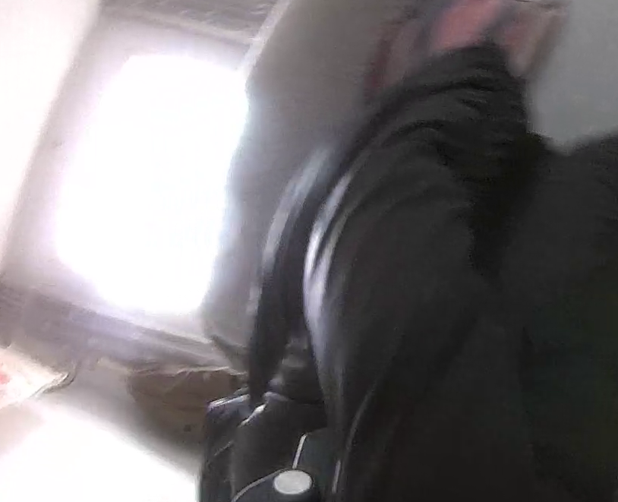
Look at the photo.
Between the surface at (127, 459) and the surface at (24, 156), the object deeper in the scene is the surface at (24, 156).
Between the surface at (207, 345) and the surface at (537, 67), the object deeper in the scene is the surface at (207, 345).
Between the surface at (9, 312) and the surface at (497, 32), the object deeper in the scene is the surface at (9, 312).
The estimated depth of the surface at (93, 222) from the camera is 2.79 m.
